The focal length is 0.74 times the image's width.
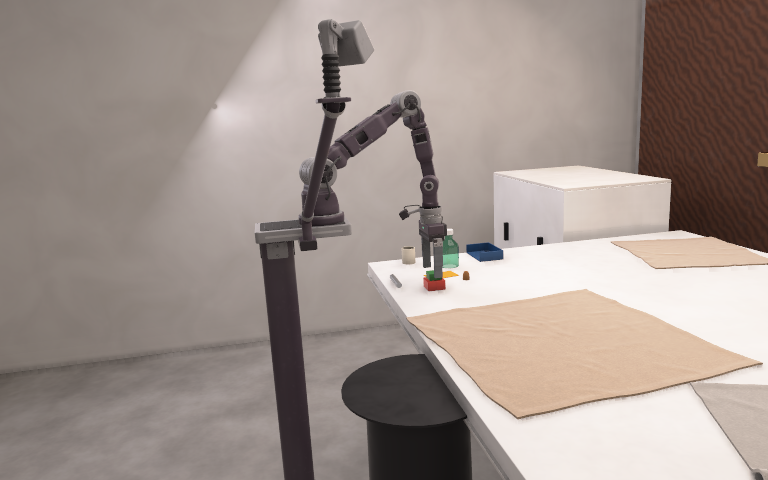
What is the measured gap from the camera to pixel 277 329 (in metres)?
1.600

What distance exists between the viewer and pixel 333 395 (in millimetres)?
2662

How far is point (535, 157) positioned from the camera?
3.468m

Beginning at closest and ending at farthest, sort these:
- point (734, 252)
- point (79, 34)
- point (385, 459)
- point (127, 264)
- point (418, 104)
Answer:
point (385, 459) < point (418, 104) < point (734, 252) < point (79, 34) < point (127, 264)

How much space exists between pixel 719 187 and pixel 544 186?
73.5cm

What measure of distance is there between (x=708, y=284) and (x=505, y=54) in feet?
6.738

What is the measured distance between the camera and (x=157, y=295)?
3178mm

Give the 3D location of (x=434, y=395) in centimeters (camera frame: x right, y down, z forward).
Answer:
(10.3, 31.7, 116.8)

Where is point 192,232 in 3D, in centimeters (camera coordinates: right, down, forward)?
(-105.3, -4.1, 314.7)

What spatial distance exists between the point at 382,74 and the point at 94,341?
85.55 inches

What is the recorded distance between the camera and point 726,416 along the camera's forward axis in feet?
3.164

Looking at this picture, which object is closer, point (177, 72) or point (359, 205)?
point (177, 72)

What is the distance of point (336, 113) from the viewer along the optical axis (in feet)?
3.570

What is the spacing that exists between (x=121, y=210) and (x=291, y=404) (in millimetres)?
1904

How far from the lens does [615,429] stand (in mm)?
951

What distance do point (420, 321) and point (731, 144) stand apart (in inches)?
66.14

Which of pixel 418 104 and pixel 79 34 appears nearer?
pixel 418 104

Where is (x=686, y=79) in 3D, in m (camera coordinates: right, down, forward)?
(1.340, -0.711, 2.535)

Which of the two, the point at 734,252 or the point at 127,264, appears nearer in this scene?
the point at 734,252

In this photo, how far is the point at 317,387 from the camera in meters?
2.749

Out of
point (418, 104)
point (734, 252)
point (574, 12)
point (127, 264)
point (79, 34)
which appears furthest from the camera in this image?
point (574, 12)

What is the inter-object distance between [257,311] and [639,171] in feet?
7.247

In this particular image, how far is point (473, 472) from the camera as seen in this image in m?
2.047
